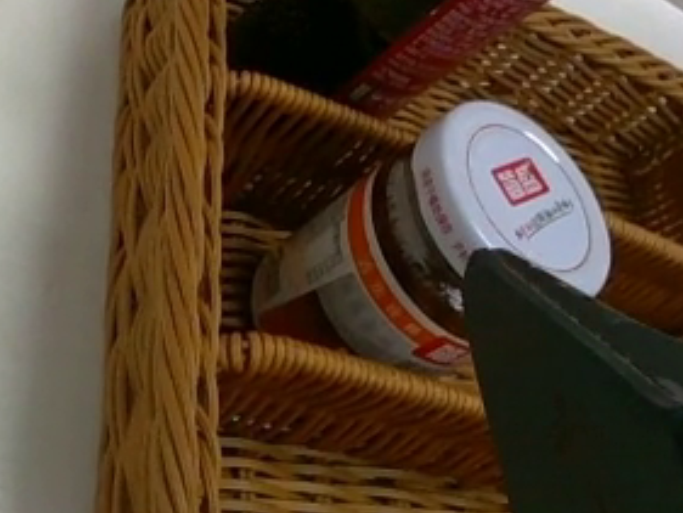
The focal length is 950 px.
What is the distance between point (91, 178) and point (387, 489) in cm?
13.7

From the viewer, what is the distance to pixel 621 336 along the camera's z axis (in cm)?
10.8

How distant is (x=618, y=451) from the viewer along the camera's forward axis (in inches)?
3.95

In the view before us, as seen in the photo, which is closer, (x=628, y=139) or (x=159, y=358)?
(x=159, y=358)

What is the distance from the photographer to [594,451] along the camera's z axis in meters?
0.107

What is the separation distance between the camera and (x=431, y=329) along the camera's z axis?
0.261m

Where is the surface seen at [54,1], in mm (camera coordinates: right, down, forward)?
(-102, -91, 323)

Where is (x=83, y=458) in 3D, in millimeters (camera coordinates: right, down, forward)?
(-71, 56, 261)

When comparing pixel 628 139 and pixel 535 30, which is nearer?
pixel 535 30

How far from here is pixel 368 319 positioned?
0.267m

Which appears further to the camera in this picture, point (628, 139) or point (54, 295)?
point (628, 139)

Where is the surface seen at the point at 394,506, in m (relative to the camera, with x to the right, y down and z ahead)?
(0.016, 0.078, 0.311)

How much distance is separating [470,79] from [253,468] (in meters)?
0.216

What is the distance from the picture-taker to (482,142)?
0.845 feet

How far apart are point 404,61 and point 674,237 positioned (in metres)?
0.210

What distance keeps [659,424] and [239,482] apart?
0.199 metres

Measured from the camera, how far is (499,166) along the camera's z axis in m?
0.257

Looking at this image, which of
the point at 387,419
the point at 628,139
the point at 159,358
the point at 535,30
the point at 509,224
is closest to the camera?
the point at 159,358

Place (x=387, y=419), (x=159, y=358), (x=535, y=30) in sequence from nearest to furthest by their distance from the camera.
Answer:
(x=159, y=358), (x=387, y=419), (x=535, y=30)

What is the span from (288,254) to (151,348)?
6.8 centimetres

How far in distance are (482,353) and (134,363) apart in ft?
0.435

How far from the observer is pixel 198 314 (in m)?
0.226

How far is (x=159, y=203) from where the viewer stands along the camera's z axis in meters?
0.258
